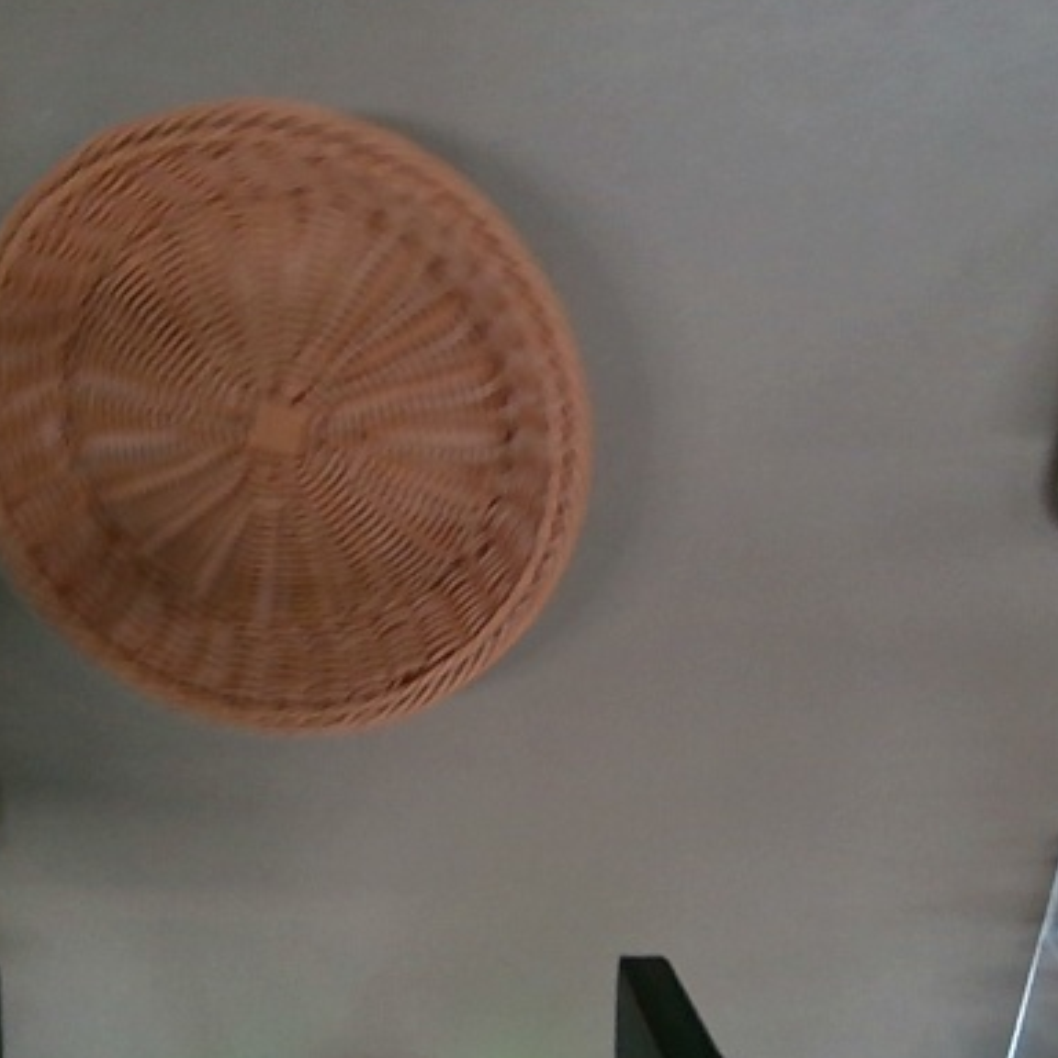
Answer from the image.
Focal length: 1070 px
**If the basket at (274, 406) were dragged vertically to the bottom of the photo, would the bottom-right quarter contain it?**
no

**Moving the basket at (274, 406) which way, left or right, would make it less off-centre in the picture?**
right

